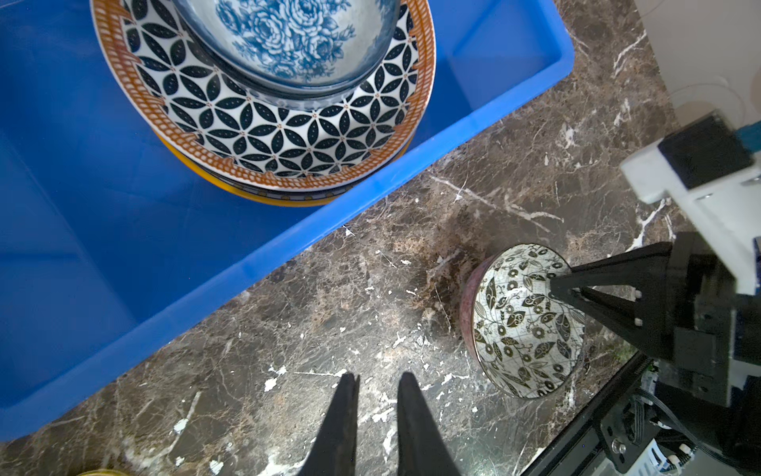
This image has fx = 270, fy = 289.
Query: How much more must the gripper move forward for its fingers to be level with the blue-floral bowl seen at x=302, y=50, in centimeters? Digits only.
Result: 14.9
Query: how far ahead along the gripper direction is the blue bin seen at x=130, y=246
(Unit: centimeters) Digits only.
Result: 10.4
Query: Figure out whether the blue-floral bowl seen at x=302, y=50 lies left or right of the hand.
Result: left
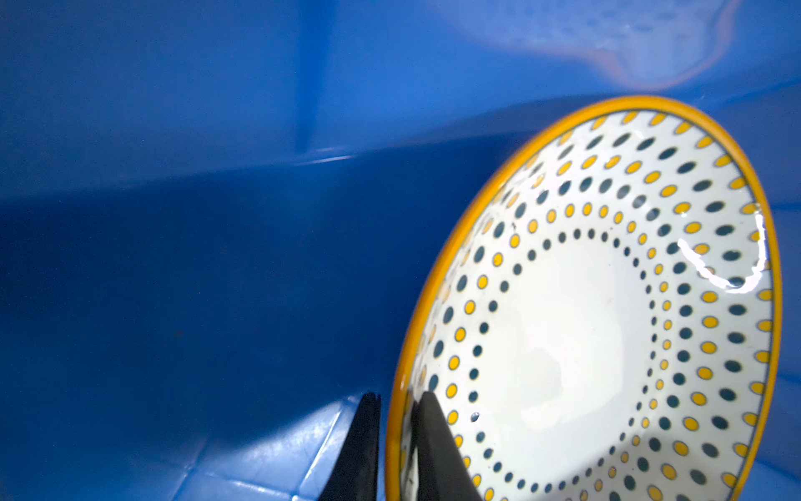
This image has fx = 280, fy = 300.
Query: How much more must the gripper move forward for its fingers to be level with the dotted plate seen at x=590, y=347, in centimeters? Digits only.
Result: 3.8
Query: Figure out whether the dotted plate seen at x=590, y=347 lies left or right of the hand.
Result: right
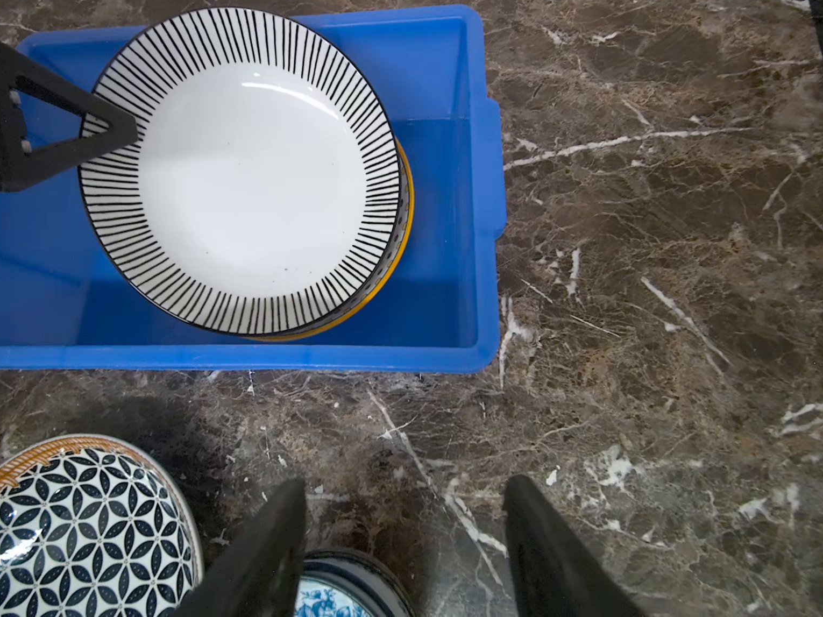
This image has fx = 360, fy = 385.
Query: How much more must the gripper move forward for its fingers to be level with the blue bin seen at x=27, y=302, in centimeters? Digits only.
Result: 18.6
Query: Figure out whether the blue bin seen at x=27, y=302 lies left or right of the hand.
Result: left
